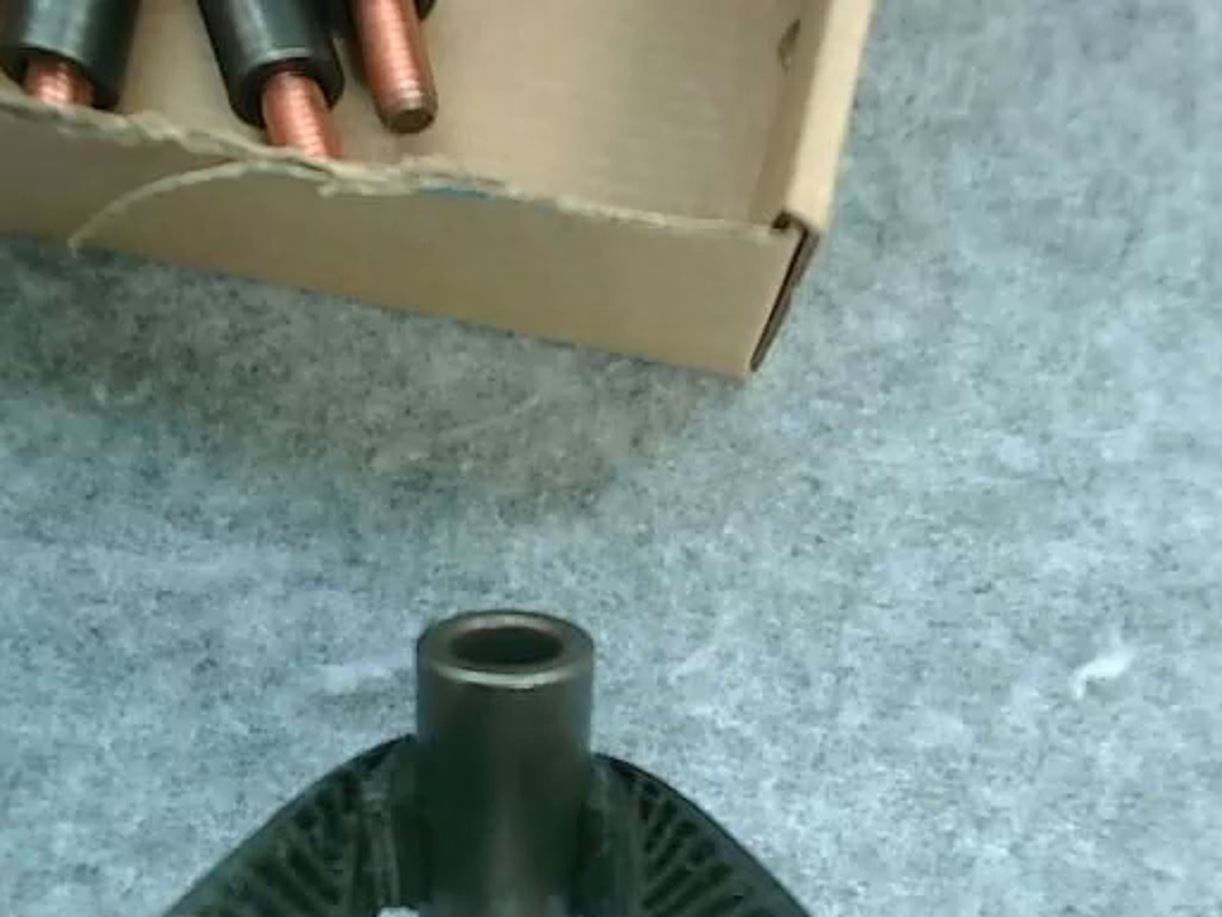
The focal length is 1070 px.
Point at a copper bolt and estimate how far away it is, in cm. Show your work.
Pixel: (398, 70)
Edge pixels: (365, 71), (427, 56)
Size in the image = sqrt((427 - 365)^2 + (71 - 56)^2) = 64 px
Physical size: about 1.0 cm
Distance from the camera = focal length * physical size / size in the image = 1070 * 1.0 / 64 = 16.7 cm
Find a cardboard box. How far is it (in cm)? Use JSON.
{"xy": [620, 179], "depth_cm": 17.4}
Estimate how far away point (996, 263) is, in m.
0.171
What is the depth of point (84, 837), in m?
0.165
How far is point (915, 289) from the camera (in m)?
0.171
